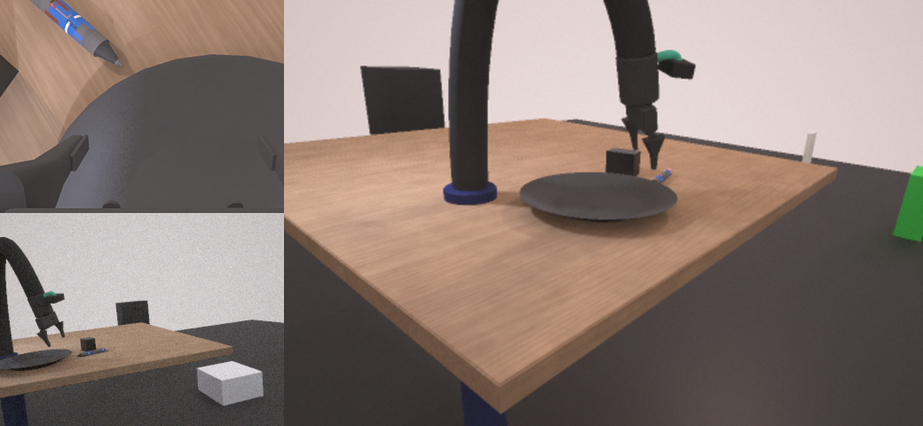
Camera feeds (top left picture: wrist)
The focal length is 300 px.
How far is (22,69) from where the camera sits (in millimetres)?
251

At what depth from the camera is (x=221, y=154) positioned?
0.21 m

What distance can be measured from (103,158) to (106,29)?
0.10m

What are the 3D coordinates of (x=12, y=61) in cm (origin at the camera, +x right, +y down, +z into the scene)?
(-10.5, -3.7, 25.3)

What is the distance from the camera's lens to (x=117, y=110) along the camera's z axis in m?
0.21

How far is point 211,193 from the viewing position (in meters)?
0.21

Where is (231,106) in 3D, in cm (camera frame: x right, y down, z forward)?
(6.2, 0.0, 19.8)

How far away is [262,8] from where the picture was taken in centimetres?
19.7

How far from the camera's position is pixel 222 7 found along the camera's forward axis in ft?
0.67

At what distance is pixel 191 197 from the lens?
220 millimetres

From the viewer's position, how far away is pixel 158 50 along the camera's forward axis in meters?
0.22

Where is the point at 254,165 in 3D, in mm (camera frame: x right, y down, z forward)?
(80, 42, 205)

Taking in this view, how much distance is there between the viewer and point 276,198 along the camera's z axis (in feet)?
0.67

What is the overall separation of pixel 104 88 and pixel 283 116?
133 millimetres
